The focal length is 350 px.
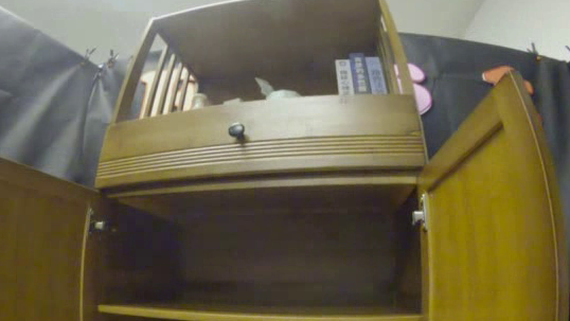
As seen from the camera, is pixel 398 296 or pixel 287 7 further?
pixel 287 7

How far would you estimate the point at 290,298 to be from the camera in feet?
2.415

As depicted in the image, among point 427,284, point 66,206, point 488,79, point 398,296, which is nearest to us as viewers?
point 427,284

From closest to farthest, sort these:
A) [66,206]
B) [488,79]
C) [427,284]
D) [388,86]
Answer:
[427,284] < [66,206] < [388,86] < [488,79]

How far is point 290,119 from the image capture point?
21.65 inches

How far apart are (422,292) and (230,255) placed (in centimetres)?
51.5

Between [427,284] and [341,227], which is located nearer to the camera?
[427,284]

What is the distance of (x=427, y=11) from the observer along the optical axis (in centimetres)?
224.3

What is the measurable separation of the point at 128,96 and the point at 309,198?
463 millimetres

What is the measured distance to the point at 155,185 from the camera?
540 mm

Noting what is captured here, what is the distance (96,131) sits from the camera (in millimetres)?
1051

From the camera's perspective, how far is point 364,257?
74.7 cm

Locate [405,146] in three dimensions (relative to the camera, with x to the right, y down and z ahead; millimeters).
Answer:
(179, -30, 493)

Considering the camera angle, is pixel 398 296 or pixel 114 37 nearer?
pixel 398 296

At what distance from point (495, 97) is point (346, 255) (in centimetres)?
60.8

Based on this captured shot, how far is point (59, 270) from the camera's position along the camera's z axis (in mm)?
429

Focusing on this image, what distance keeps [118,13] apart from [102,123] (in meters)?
1.480

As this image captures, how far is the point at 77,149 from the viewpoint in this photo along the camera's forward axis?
96.7 centimetres

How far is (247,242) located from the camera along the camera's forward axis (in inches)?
31.87

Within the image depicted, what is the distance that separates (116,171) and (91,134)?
631mm

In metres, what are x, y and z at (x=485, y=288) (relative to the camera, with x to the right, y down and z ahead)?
(0.179, 0.116, 0.241)

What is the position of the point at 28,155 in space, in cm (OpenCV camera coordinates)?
(-73.2, -7.7, 78.7)

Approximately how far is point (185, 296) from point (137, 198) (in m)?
0.368
